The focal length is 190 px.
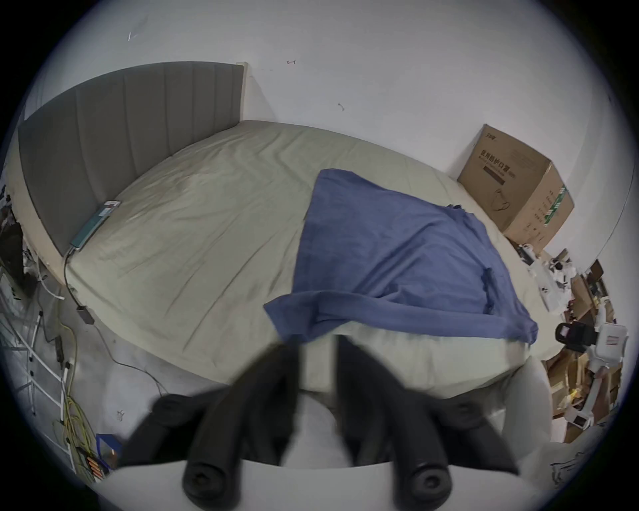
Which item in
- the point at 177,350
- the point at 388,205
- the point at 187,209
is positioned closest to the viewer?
the point at 177,350

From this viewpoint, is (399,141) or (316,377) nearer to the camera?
(316,377)

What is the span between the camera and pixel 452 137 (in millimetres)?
861

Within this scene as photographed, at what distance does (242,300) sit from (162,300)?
11.4 cm

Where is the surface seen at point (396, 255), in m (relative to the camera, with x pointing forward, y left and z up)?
(0.327, -0.139, 0.002)

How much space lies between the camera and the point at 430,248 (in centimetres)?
37.5

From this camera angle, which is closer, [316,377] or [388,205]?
[316,377]

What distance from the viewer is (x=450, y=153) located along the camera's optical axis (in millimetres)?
942

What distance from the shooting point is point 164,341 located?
0.517 feet

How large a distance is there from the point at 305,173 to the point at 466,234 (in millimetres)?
524

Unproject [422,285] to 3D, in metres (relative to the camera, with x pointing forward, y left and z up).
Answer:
(0.285, -0.171, -0.050)

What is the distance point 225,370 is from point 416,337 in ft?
0.810

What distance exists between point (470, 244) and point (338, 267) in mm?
455

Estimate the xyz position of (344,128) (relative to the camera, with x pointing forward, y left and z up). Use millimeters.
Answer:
(953, -145, 760)

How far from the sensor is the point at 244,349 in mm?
182

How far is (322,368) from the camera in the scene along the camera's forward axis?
0.186 meters

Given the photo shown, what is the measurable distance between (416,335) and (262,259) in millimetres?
248

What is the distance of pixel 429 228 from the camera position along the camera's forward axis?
1.434 feet

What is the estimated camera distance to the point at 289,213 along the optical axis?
1.146ft

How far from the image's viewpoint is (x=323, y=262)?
0.926 feet

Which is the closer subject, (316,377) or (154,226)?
(316,377)

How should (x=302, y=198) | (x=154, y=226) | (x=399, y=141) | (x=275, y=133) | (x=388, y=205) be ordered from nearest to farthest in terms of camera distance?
(x=154, y=226), (x=302, y=198), (x=388, y=205), (x=275, y=133), (x=399, y=141)

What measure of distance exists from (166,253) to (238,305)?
155 mm
